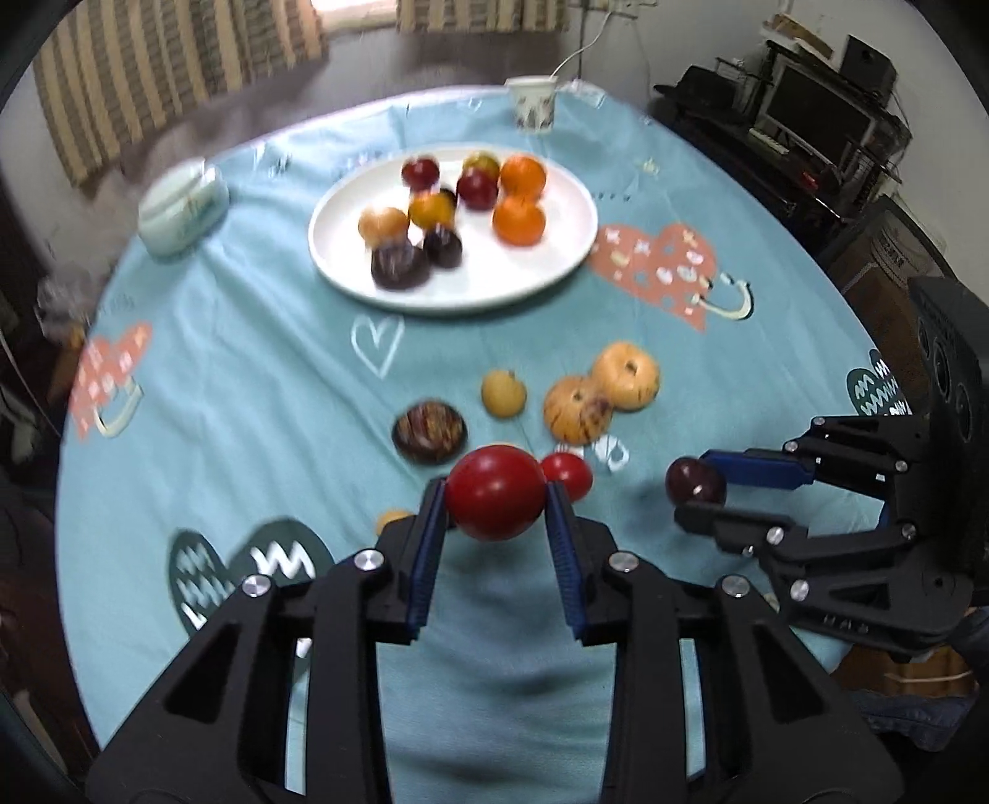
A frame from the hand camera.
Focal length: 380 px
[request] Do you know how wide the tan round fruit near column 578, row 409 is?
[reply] 1.5 in
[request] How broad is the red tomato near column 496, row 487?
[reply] 1.2 in
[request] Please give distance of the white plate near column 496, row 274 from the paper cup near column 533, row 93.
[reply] 12.6 in
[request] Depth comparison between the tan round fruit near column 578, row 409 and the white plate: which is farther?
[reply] the white plate
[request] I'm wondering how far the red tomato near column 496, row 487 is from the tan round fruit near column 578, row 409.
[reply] 4.4 in
